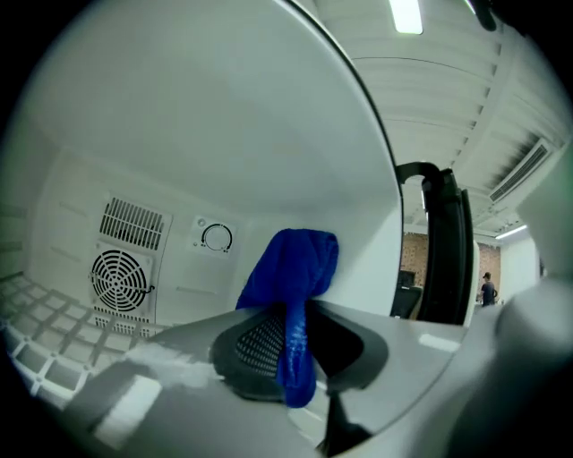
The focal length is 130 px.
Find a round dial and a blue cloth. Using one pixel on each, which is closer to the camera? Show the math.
Round dial: pixel (216, 236), depth ≈ 18.8 cm
Blue cloth: pixel (295, 265), depth ≈ 10.7 cm
Comparison: 10.7 < 18.8
Closer to the camera: blue cloth
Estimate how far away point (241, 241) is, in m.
0.211
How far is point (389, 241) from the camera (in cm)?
8.2
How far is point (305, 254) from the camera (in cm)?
10.9
